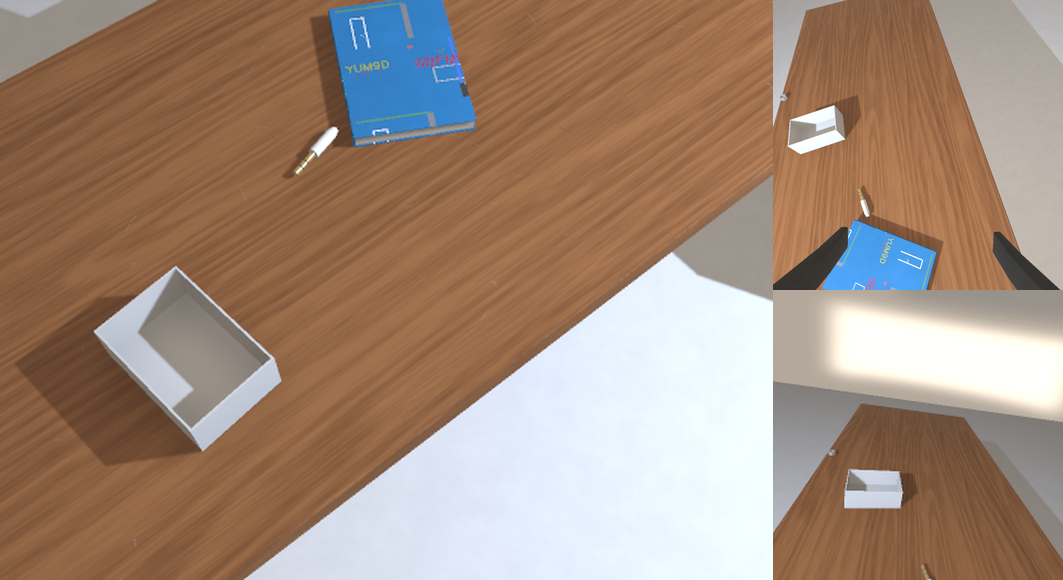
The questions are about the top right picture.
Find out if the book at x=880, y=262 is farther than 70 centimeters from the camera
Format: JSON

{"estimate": false}

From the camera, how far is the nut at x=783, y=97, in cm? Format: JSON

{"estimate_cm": 64.1}

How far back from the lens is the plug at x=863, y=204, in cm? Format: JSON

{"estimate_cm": 42.1}

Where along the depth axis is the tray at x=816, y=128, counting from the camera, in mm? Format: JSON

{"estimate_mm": 561}

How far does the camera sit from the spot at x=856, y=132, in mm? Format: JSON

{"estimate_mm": 532}

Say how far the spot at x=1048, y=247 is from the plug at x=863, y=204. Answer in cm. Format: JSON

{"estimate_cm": 116.5}

